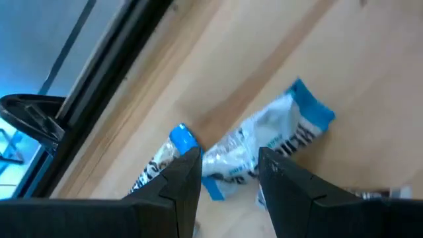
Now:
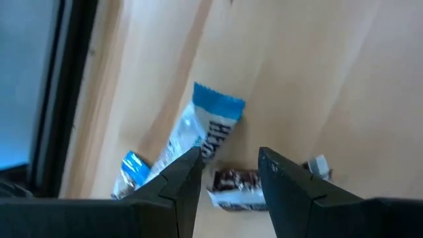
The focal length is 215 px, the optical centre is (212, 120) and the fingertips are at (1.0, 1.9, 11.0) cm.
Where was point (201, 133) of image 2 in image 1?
[286, 132]
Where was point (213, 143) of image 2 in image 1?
[293, 147]
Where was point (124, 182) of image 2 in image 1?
[169, 152]
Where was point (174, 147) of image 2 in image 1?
[244, 137]
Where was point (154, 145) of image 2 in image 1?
[212, 127]
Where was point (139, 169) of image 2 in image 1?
[189, 146]
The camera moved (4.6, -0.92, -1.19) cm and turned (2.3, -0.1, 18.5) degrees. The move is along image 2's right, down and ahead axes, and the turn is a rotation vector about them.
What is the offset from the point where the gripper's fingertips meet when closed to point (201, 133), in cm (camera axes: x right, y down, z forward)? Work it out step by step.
Same point in image 1: (286, 132)
Lens distortion: small
Corrected for the turn = (286, 132) rotated by (-2.3, 0.1, -18.5) degrees = (288, 116)
Disparity in x = 288 - 201 = 87 px
Pixels from centre = 288 - 212 = 76 px
Depth = (focal length · move right - pixels from centre · move ahead) / disparity = (215 · 4.6 - 76 · (-1.19)) / 87 = (989 - (-90.44)) / 87 = 1079.44 / 87 = 12.4 cm
Right of the camera = (x - centre x) · depth / focal length = (201 - 212) · 12.4 / 215 = -0.6 cm
Down from the camera = (y - centre y) · depth / focal length = (133 - 120) · 12.4 / 215 = 0.7 cm
From the fingertips = (right, down, depth) - fingertips = (-0.6, 0.7, 12.4) - (1.0, 1.9, 11.0) = (-1.6, -1.2, 1.4) cm
If I closed now, would that point be between the fingertips? no
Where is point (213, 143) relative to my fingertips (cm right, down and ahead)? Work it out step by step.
Same point in image 1: (293, 147)
Lens distortion: small
Corrected for the turn = (293, 147) rotated by (-2.3, 0.1, -18.5) degrees = (299, 128)
Disparity in x = 299 - 213 = 86 px
Pixels from centre = 299 - 212 = 87 px
Depth = (focal length · move right - pixels from centre · move ahead) / disparity = (215 · 4.6 - 87 · (-1.19)) / 86 = (989 - (-103.53)) / 86 = 1092.53 / 86 = 12.7 cm
Right of the camera = (x - centre x) · depth / focal length = (213 - 212) · 12.7 / 215 = 0.1 cm
Down from the camera = (y - centre y) · depth / focal length = (143 - 120) · 12.7 / 215 = 1.4 cm
From the fingertips = (right, down, depth) - fingertips = (0.1, 1.4, 12.7) - (1.0, 1.9, 11.0) = (-0.9, -0.5, 1.7) cm
If I closed now, would that point be between the fingertips? no
